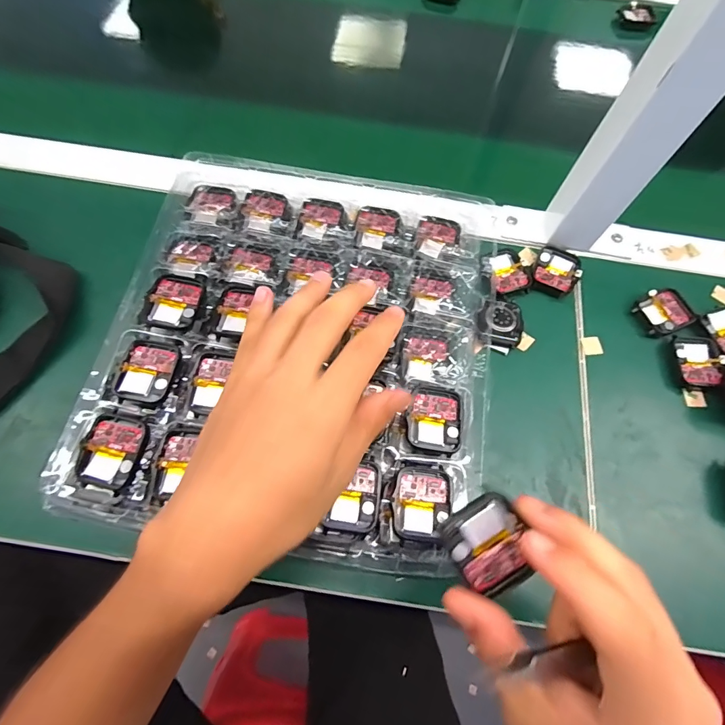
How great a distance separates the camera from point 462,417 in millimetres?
275

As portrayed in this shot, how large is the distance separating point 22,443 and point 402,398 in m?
0.277

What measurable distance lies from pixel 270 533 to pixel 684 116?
0.343m

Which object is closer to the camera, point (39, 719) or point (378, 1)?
point (39, 719)

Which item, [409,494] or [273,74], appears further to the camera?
[273,74]

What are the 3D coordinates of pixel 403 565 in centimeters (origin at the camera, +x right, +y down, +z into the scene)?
(2.5, 12.5, 24.9)

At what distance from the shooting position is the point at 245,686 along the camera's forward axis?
21.59 inches

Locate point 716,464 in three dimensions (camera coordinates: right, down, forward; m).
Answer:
(0.270, 0.078, 0.309)

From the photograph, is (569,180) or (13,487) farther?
(569,180)

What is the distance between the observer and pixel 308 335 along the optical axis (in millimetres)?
216

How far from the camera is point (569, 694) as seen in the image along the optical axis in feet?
0.543

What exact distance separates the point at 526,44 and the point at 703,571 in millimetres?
723

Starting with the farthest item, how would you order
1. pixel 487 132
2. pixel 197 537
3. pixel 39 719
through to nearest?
pixel 487 132, pixel 39 719, pixel 197 537

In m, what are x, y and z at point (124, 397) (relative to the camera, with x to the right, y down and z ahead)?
(-0.160, 0.023, 0.273)

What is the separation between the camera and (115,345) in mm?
280

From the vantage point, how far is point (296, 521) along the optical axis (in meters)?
0.195

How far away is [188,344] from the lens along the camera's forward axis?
11.23 inches

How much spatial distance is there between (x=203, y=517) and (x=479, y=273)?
259mm

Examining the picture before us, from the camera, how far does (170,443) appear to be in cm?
25.5

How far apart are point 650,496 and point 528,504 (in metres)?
0.179

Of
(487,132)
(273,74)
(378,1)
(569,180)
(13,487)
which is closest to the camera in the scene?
(13,487)

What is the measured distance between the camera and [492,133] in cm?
75.1

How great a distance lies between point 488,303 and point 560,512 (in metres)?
0.184
